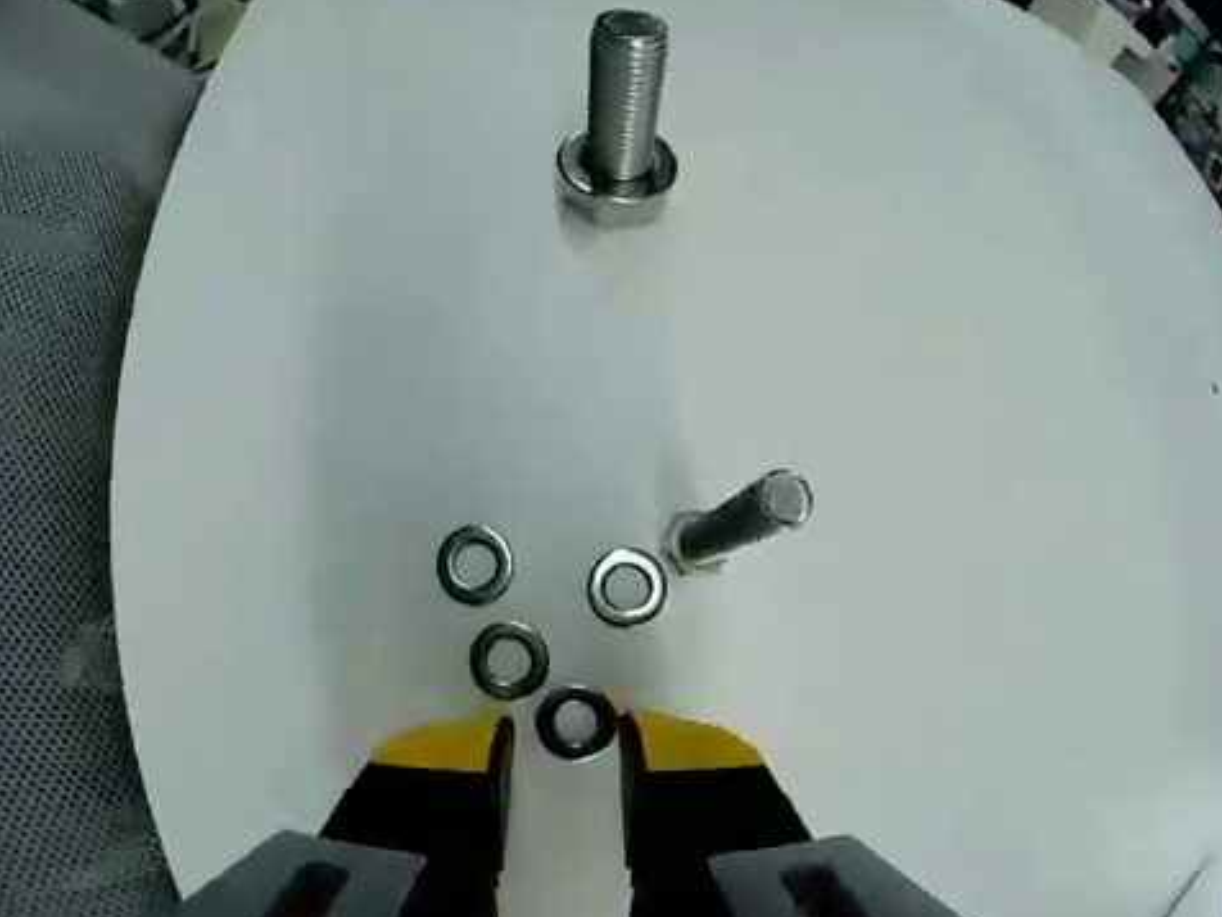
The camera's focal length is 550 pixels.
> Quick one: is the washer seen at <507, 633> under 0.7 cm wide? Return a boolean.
false
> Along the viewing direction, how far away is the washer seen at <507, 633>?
125 mm
